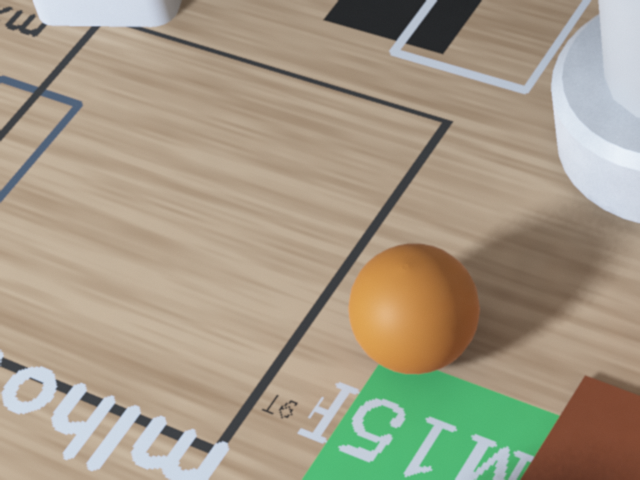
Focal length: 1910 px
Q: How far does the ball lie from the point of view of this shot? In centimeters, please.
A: 60.5 centimeters
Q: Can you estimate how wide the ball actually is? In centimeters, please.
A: 4.2 centimeters
